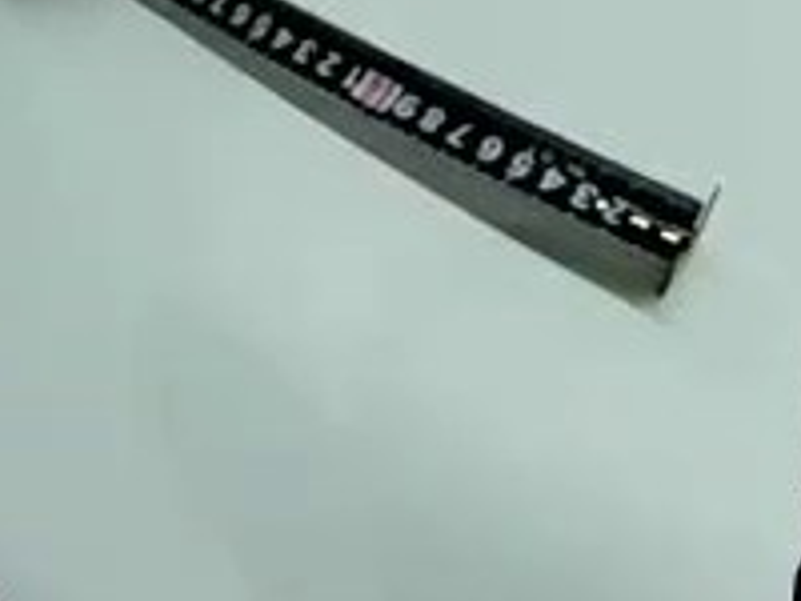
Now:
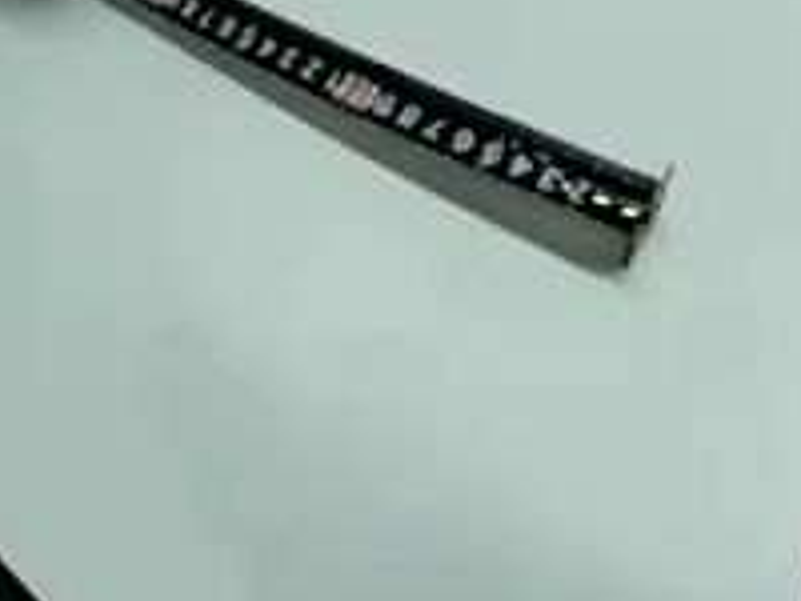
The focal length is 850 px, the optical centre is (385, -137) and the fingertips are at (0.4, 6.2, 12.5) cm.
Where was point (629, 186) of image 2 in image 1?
[670, 208]
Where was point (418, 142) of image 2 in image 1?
[440, 148]
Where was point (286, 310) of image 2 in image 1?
[289, 326]
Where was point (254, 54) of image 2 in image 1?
[268, 45]
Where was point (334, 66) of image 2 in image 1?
[353, 62]
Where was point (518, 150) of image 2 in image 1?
[550, 162]
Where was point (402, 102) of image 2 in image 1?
[425, 104]
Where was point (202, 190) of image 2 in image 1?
[209, 185]
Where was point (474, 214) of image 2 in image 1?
[498, 229]
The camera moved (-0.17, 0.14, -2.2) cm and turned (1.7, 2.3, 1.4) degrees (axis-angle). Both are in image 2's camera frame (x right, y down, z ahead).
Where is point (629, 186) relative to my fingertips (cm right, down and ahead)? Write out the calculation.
Match in image 1: (670, 208)
Lens distortion: too large to triangulate
Estimated depth ~ 22.5 cm
Right of the camera ~ 7.0 cm
Down from the camera ~ 9.3 cm
Offset = (right, down, depth) - fingertips = (7.0, 9.3, 22.5) - (0.4, 6.2, 12.5) = (6.6, 3.1, 10.0) cm
Between the fingers? no
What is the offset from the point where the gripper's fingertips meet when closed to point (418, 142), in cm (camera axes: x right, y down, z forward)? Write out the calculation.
Match in image 1: (440, 148)
Lens distortion: small
With the camera's turn undone = (440, 148) rotated by (-1.7, -2.3, -1.4) degrees = (414, 175)
Disparity in y = 175 - 142 = 33 px
Pixels from centre = 175 - (-137) = 312 px
Depth = (focal length * move down - pixels from centre * move ahead) / disparity = (850 * 0.14 - 312 * (-2.2)) / 33 = (119 - (-686.4)) / 33 = 805.4 / 33 = 24.4 cm
Right of the camera ~ 1.0 cm
Down from the camera ~ 8.3 cm
Offset = (right, down, depth) - fingertips = (1.0, 8.3, 24.4) - (0.4, 6.2, 12.5) = (0.6, 2.1, 11.9) cm
Between the fingers? no
